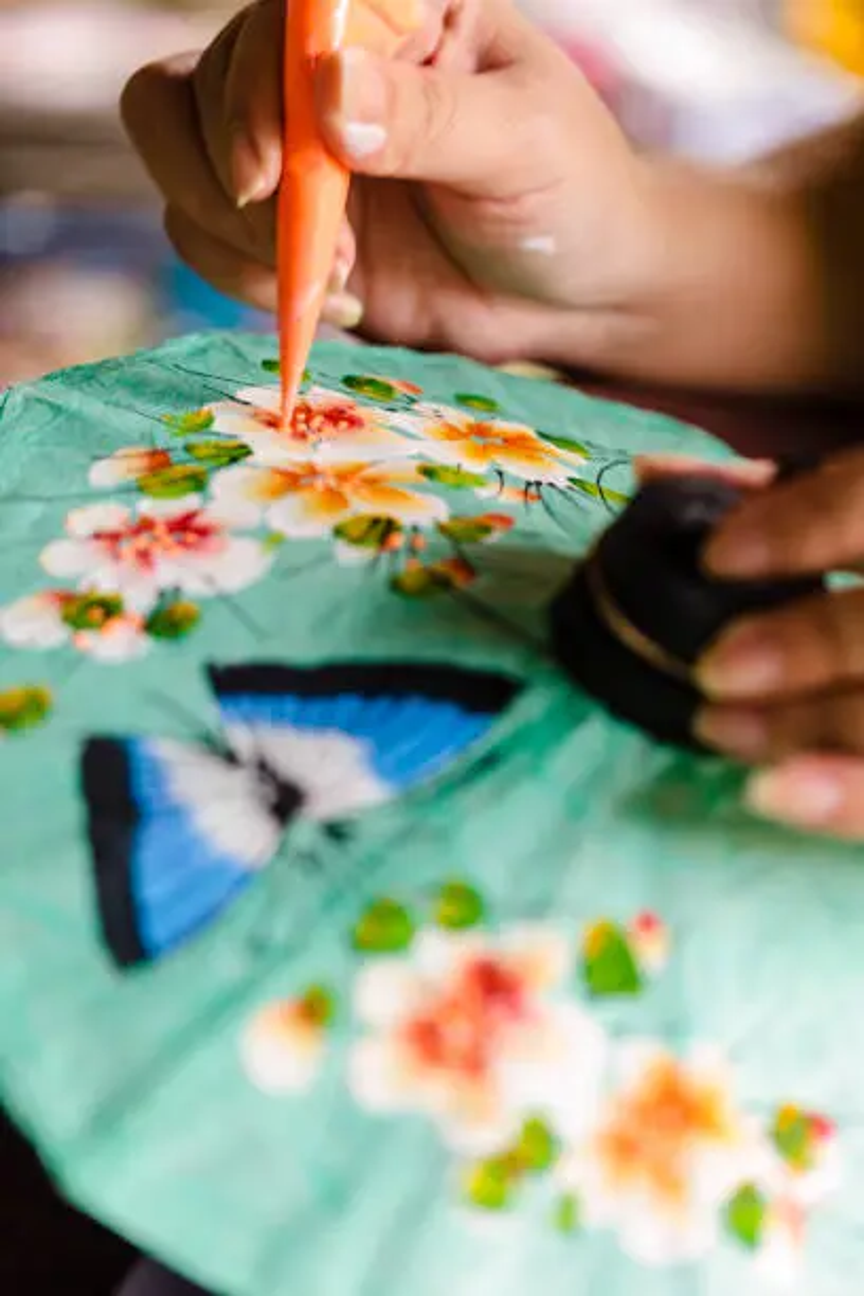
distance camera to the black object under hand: 41.5 cm
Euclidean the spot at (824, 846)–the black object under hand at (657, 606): 6.0 cm
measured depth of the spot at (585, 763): 42.3 cm
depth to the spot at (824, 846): 41.9 cm
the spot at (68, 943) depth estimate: 39.2 cm
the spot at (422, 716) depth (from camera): 42.7 cm
